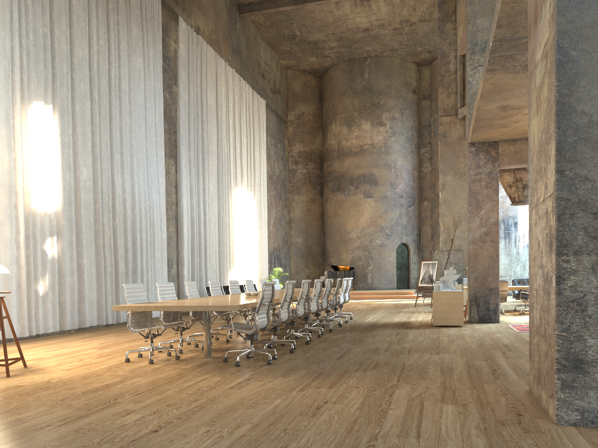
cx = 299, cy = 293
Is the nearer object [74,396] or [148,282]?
[74,396]

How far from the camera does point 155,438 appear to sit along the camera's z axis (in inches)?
136

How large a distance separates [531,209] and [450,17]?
52.7 feet

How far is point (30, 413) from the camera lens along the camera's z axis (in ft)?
13.7

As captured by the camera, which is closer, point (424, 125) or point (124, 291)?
point (124, 291)

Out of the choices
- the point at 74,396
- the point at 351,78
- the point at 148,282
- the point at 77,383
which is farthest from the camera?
the point at 351,78

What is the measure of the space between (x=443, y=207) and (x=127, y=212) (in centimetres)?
1071

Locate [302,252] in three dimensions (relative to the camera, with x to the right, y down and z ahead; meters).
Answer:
(0.20, -2.09, 26.46)

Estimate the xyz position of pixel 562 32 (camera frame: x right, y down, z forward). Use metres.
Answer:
(1.80, -1.79, 3.52)

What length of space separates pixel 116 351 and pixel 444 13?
16.4 meters

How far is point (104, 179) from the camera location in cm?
1143

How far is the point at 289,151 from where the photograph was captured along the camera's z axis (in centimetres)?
2612

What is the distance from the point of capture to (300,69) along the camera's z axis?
25969mm

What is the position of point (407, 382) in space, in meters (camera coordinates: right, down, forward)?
(1.09, 0.89, 5.13)

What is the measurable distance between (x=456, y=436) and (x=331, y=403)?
1.21m

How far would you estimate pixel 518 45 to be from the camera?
20.6 ft

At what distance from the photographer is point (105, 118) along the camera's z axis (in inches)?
453

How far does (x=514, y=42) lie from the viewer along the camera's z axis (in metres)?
6.19

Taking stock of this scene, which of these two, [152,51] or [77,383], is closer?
[77,383]

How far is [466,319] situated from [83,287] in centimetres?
853

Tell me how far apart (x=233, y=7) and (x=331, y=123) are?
8.12 meters

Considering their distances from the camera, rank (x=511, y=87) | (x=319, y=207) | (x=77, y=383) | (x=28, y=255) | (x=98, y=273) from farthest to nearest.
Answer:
(x=319, y=207)
(x=98, y=273)
(x=28, y=255)
(x=511, y=87)
(x=77, y=383)

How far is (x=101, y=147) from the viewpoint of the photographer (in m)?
11.4
